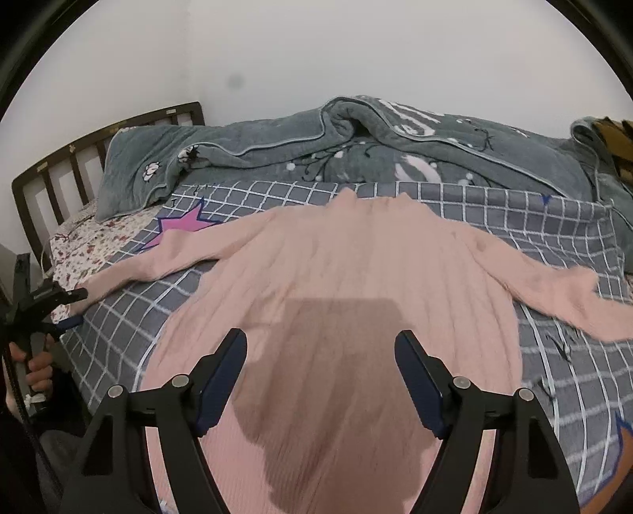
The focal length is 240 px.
Depth comparison of the surface at x=341, y=363 and the surface at x=302, y=218: the farther is the surface at x=302, y=218.
In camera coordinates, the surface at x=529, y=309 has a depth of 19.4 cm.
The z-distance from the camera to the surface at x=513, y=263 is 25.6 cm.
